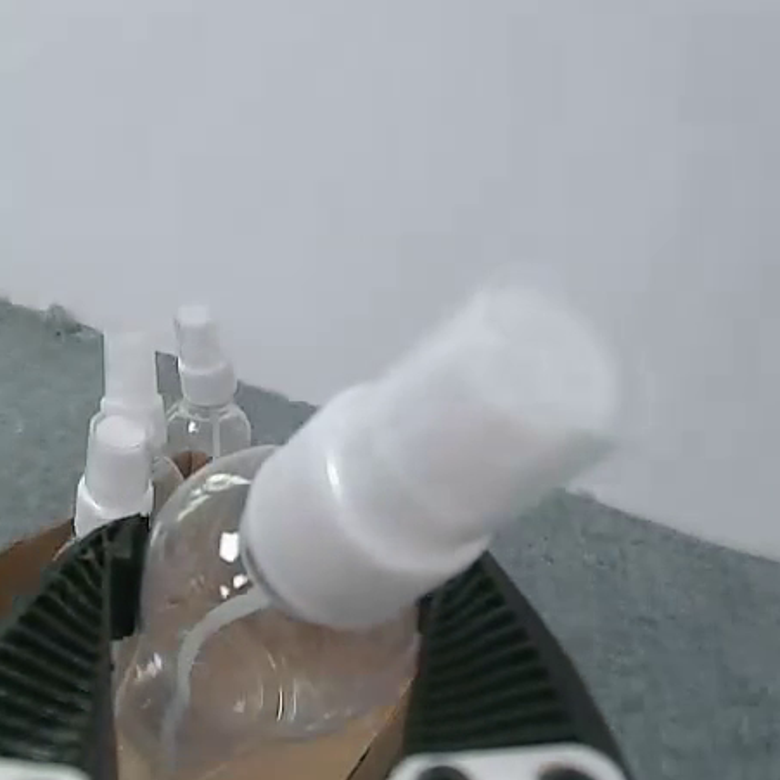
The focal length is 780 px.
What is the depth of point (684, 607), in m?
0.410
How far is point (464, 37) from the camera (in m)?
0.431
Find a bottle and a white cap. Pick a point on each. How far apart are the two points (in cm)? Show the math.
Bottle: pixel (210, 426), depth ≈ 33.2 cm
White cap: pixel (206, 372), depth ≈ 31.8 cm
Offset in the image plane ≈ 2.3 cm
Depth offset = 33.2 - 31.8 = 1.4 cm
Distance = √(offset in the image plane² + depth offset²) = √(2.3² + 1.4²) = 2.7 cm
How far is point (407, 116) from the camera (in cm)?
45.8
